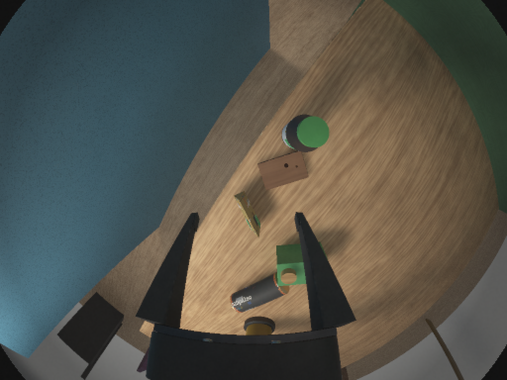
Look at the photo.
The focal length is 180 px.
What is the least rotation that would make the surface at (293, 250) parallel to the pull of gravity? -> 0 deg
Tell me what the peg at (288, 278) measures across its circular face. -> 0.03 m
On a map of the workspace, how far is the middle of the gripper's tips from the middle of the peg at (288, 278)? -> 0.17 m
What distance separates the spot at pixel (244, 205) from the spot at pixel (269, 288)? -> 0.18 m
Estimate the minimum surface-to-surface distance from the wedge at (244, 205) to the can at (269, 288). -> 0.11 m
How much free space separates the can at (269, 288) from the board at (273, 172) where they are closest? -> 0.18 m
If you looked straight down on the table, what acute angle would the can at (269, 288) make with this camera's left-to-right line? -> 38 deg
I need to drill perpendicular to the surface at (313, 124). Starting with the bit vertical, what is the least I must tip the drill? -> 0 deg
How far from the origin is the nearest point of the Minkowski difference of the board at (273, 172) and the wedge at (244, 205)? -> 0.04 m
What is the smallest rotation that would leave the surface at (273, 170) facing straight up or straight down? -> 0 deg
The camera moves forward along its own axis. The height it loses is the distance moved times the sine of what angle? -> 74 deg
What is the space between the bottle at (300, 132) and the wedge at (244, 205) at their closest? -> 0.11 m
